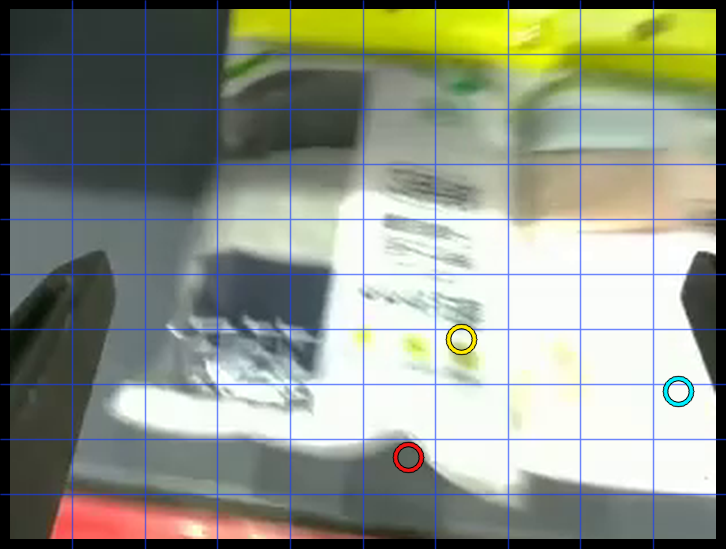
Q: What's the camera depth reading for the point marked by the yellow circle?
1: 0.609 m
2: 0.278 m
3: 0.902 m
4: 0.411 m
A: 2
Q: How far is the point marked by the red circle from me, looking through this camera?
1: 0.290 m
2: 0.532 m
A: 1
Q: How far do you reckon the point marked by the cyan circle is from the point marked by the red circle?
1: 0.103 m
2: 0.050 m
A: 1
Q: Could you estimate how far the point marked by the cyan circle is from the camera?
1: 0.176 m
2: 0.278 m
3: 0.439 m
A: 2
